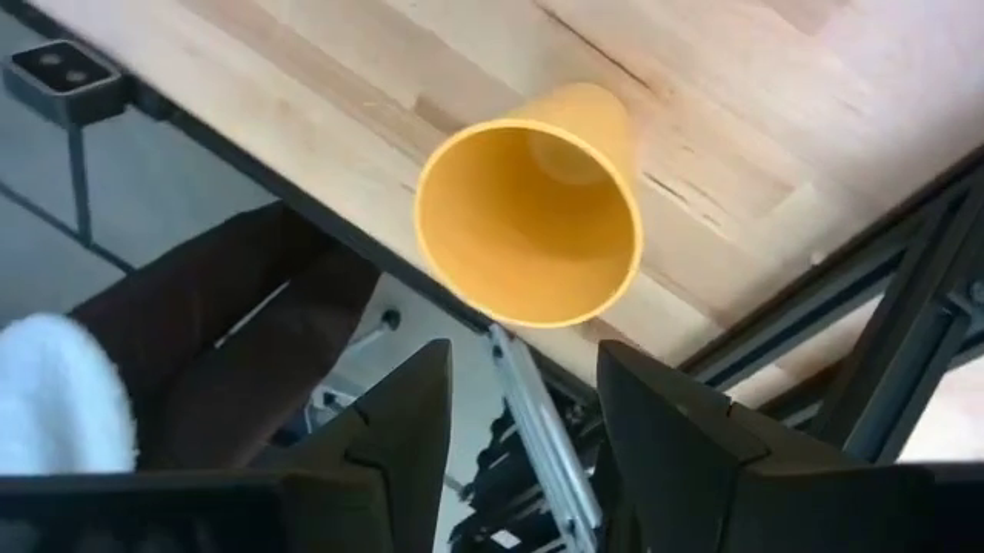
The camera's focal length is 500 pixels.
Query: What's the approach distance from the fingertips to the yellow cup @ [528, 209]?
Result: About 0.139 m, forward only.
